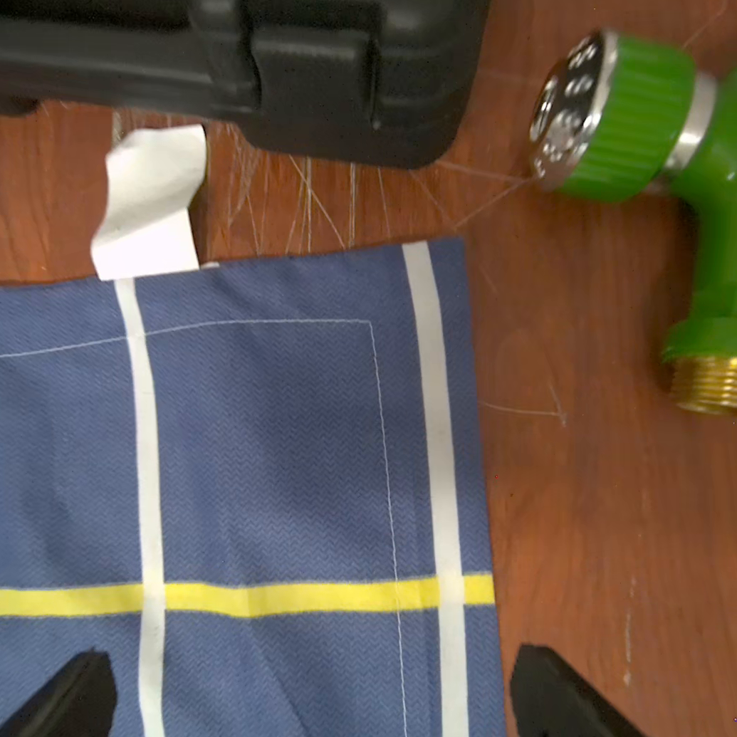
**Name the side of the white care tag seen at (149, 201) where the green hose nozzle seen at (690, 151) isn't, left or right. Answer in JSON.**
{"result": "left"}

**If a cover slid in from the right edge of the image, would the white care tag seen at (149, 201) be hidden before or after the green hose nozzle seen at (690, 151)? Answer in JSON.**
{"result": "after"}

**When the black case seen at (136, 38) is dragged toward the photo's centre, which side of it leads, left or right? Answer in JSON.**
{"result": "right"}

